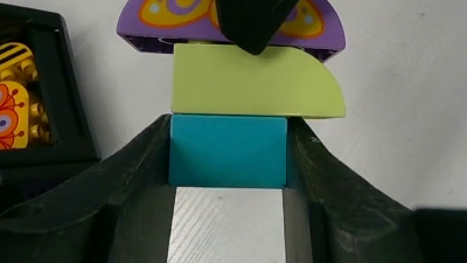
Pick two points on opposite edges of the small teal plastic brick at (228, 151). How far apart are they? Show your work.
Real size ≈ 1.9 cm
Endpoints: (227, 187), (229, 116)
Size in the image = √((229 − 227)² + (187 − 116)²) = 71 px
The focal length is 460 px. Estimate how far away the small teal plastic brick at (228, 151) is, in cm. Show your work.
Depth = focal length × real size ÷ size in the image = 460 × 1.9 ÷ 71 = 12.3 cm
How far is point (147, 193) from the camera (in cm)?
10.1
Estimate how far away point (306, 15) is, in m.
0.128
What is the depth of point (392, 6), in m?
0.339
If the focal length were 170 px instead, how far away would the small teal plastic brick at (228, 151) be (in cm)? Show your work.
Depth = focal length × real size ÷ size in the image = 170 × 1.9 ÷ 71 = 4.5 cm
